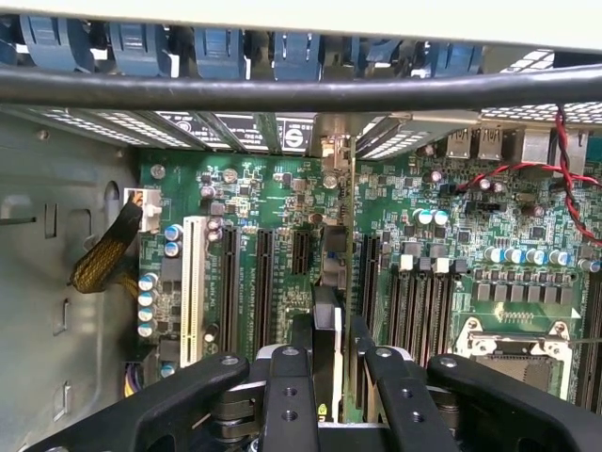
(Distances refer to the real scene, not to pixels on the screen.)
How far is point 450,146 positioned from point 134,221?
166 mm

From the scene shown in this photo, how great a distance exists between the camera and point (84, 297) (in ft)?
0.58

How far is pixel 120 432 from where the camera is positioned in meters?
0.07

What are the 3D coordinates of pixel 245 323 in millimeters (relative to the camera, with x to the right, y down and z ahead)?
(-33, 56, 221)

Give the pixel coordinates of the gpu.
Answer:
(336, 260)

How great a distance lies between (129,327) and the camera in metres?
0.23

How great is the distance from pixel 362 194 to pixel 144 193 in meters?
0.12

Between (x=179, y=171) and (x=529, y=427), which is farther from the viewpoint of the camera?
(x=179, y=171)

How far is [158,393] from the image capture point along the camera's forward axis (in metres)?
0.09

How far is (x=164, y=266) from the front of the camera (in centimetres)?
21.6

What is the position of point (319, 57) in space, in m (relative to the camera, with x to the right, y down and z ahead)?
(0.005, -0.045, 0.096)

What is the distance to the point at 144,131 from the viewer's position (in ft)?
0.50

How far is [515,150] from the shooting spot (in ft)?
0.64

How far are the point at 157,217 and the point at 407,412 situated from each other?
0.578 feet

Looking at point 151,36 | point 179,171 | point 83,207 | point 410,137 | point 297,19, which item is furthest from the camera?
point 179,171

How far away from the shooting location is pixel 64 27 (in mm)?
88

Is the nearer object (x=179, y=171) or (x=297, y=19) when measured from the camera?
(x=297, y=19)

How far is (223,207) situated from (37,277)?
9.9 cm
